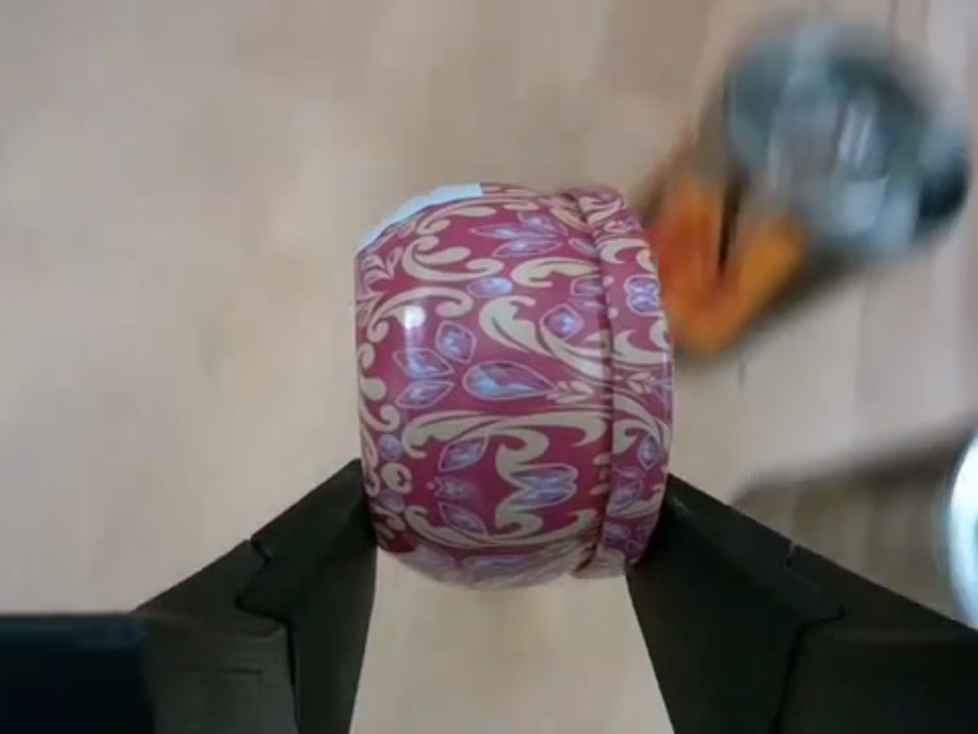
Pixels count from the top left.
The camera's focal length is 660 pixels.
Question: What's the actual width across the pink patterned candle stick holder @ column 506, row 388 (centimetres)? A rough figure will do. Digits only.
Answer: 4

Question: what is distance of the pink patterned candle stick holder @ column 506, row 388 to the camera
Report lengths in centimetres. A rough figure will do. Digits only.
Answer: 8

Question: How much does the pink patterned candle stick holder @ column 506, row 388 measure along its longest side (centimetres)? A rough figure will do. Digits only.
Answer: 6

